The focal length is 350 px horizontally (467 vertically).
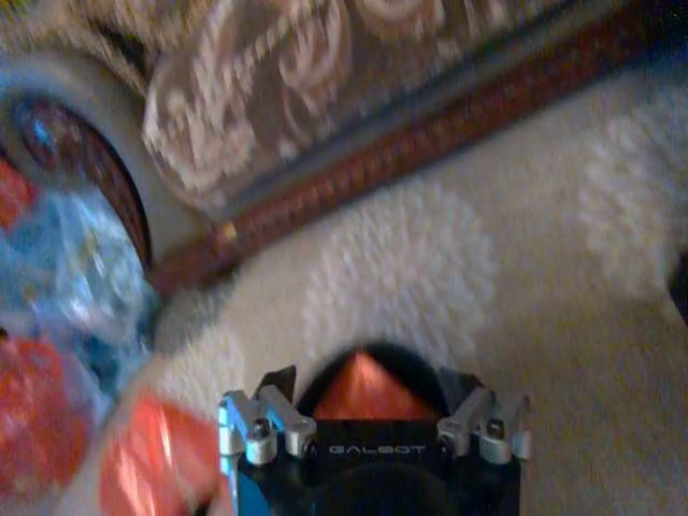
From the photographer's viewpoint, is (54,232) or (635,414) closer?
(635,414)

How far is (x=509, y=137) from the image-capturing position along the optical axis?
2.709ft

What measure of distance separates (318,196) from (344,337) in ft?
0.852

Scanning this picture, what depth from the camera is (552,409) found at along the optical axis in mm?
542

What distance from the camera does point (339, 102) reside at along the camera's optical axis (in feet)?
2.034

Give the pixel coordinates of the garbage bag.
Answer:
(363,390)

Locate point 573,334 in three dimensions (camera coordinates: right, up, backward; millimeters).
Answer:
(374, -87, -575)

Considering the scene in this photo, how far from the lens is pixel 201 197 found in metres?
0.737

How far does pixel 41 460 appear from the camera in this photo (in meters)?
0.911

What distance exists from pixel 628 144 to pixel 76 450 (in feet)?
4.723

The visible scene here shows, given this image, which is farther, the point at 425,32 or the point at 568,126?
the point at 568,126

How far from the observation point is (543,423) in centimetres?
53.8

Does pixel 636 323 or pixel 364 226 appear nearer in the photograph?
pixel 636 323

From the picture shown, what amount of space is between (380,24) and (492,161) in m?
0.403

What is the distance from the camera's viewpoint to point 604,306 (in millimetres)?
572

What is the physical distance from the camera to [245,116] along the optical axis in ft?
2.098

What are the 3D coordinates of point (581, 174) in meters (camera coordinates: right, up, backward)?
(0.470, 0.135, -0.697)

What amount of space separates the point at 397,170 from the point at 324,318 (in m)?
0.310
